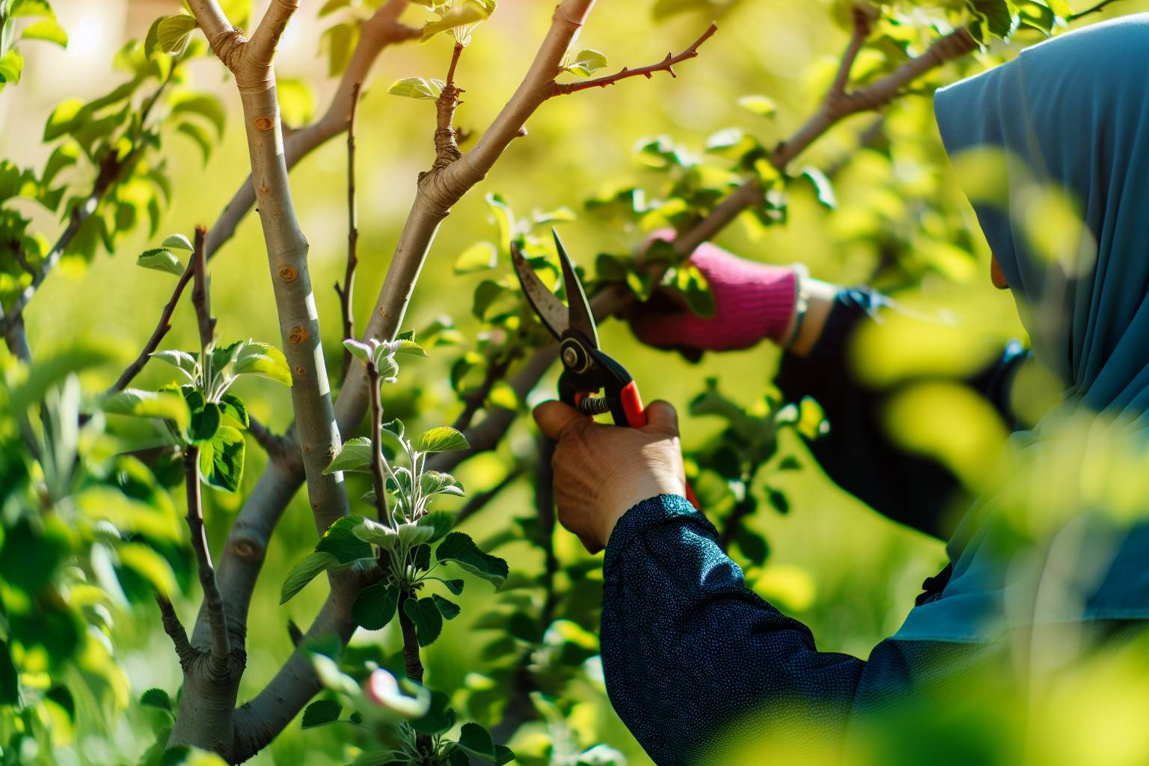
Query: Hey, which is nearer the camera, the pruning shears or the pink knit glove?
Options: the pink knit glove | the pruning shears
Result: the pruning shears
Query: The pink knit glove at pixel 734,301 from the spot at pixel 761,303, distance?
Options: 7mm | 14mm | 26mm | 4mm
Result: 26mm
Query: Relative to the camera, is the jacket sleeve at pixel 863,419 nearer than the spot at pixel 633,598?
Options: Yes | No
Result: No
